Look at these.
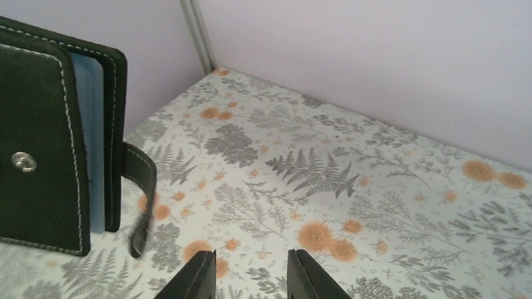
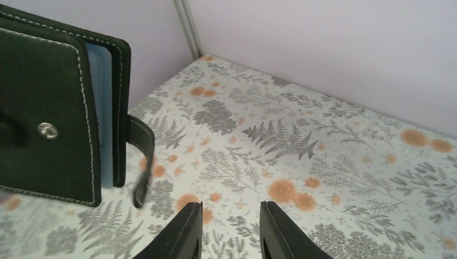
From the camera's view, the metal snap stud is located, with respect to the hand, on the left.
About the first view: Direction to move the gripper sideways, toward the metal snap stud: left.
